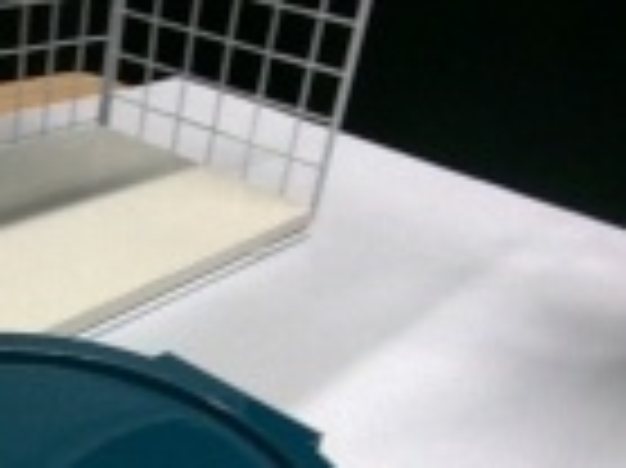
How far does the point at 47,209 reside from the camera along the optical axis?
477 millimetres

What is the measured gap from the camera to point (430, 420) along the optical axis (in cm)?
40.7

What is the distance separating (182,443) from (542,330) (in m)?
0.318

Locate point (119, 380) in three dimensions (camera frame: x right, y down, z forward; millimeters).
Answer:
(-50, 38, 251)

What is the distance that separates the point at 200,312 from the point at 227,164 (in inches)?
8.21

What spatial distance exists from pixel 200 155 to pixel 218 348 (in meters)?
0.248

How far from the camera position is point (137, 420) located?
0.237 metres

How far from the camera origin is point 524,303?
544mm

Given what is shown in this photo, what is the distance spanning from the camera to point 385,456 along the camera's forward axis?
0.376m

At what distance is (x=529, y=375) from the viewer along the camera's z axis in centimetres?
46.8

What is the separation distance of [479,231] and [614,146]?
23.3cm

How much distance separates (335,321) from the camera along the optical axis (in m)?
0.469

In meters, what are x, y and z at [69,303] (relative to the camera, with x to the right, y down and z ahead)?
(-0.101, 0.029, 0.398)

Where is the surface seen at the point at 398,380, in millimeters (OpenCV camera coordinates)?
(34, 63, 432)

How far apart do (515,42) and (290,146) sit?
23.1cm

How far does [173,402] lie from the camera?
0.249 metres

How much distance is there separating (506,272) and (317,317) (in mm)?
150

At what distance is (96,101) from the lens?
2.272ft
